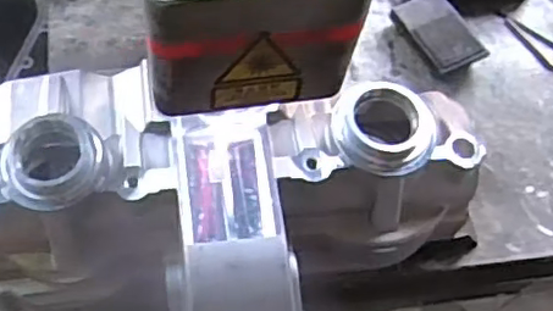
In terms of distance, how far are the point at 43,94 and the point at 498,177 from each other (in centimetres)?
48.6

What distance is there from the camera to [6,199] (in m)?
0.56

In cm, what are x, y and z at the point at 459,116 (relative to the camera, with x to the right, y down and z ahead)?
(16.2, -3.6, 64.7)

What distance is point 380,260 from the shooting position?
67.6 cm

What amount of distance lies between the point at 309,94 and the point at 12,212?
332 mm

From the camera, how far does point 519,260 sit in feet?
2.49

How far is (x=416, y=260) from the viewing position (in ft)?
2.37

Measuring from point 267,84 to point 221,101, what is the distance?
25 millimetres

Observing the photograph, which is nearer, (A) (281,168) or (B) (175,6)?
(B) (175,6)

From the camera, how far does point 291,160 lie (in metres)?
0.59

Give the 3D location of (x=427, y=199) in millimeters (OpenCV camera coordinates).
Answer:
(132, 38, 644)

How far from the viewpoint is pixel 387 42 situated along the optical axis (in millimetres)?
859

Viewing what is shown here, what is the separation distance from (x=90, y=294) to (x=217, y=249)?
0.17m

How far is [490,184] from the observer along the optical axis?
0.79m

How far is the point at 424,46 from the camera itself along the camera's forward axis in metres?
0.83

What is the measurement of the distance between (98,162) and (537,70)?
0.55 m

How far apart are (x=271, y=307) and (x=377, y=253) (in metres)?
0.14

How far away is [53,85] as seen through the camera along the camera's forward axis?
619 millimetres

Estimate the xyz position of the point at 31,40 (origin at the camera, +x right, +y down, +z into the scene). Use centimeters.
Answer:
(-37.6, -17.5, 103.5)
